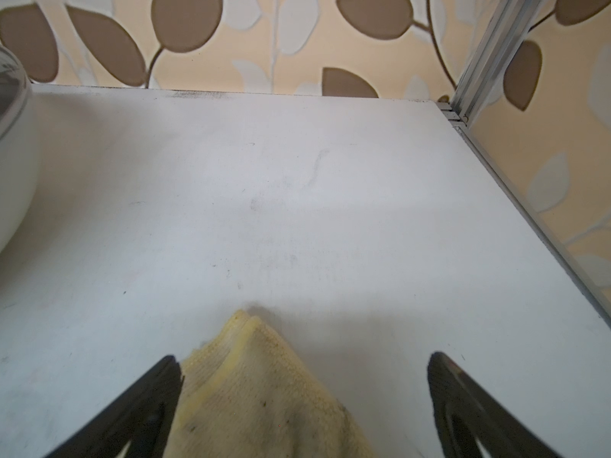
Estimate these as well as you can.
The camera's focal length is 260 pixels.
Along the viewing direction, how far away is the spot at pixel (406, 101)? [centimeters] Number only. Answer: 40.3
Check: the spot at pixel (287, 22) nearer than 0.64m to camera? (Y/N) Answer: Y.
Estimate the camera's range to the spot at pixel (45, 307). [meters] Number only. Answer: 0.163
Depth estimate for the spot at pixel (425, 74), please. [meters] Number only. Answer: 0.412
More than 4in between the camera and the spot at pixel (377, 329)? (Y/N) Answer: Y.
